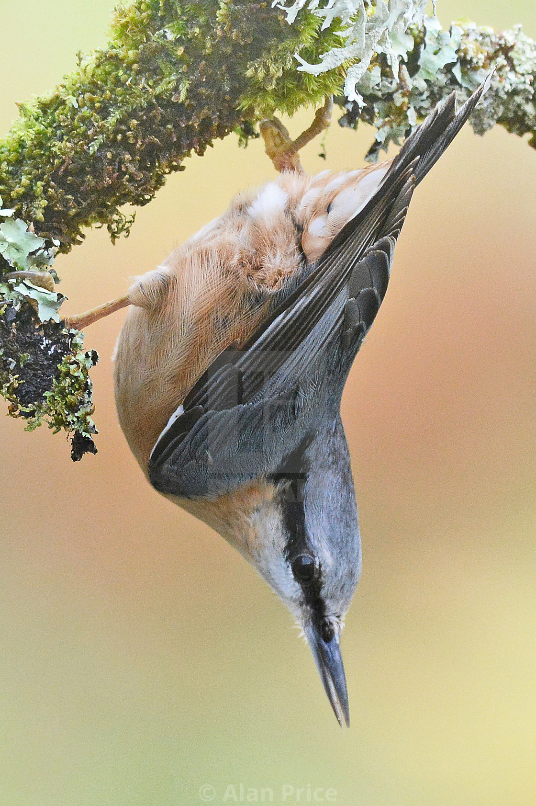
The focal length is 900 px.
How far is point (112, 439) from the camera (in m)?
0.180
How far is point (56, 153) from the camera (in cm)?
15.5
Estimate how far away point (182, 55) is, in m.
0.154
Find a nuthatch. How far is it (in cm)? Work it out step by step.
Position in the image: (270, 372)
Opposite edges: (294, 150), (338, 716)
Span in pixels = sqrt((338 - 294)^2 + (716 - 150)^2) = 568 px
Real span ≈ 10.9 cm
Distance = focal length * real span / span in pixels = 900 * 10.9 / 568 = 17.3 cm
